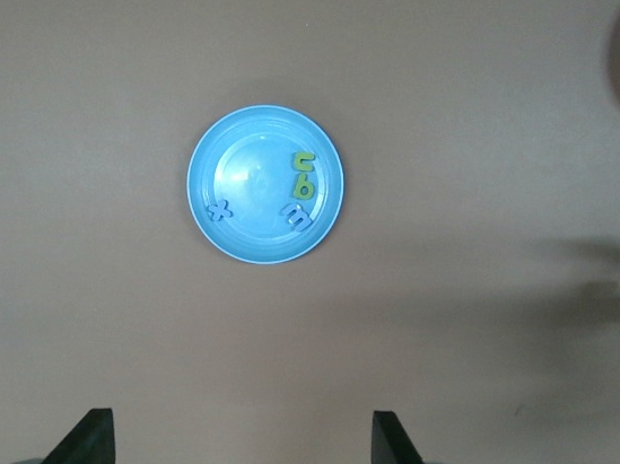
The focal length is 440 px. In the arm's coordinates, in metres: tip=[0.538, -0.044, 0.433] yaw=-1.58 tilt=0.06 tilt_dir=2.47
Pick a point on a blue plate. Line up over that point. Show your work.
Blue plate: pixel (264, 185)
Going straight down, the gripper lands at: (274, 272)
Offset right in the picture ≈ -0.009 m
Offset up in the picture ≈ 0.117 m
Picture right, in the arm's axes = (cos(yaw), sin(yaw)) = (cos(-1.58), sin(-1.58)) = (-0.009, -1.000)
Picture up, in the arm's axes = (-sin(yaw), cos(yaw)) = (1.000, -0.009)
Move = offset right × picture right + offset up × picture up = -0.009 × (-0.009, -1.000) + 0.117 × (1.000, -0.009) = (0.117, 0.008) m
New position = tip + move = (0.538, -0.044) + (0.117, 0.008) = (0.655, -0.036) m
Distance to move = √(0.117² + 0.008²) = 0.117 m
Already lined up (within 0.02 m)? 0.117 ≥ 0.02, so no
